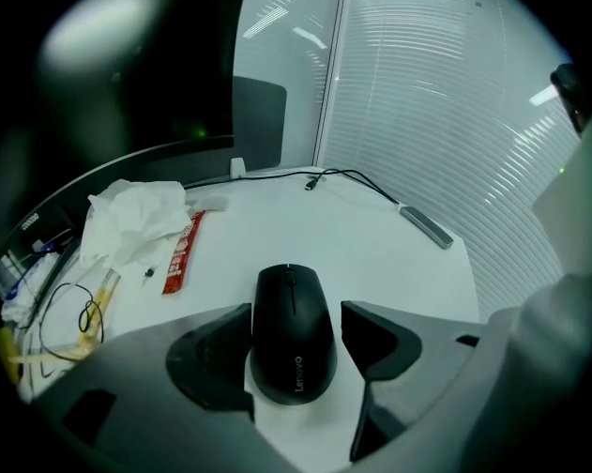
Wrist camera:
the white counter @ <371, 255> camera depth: 18.2 centimetres
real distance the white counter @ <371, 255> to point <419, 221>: 20.5 centimetres
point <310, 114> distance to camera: 44.2 centimetres
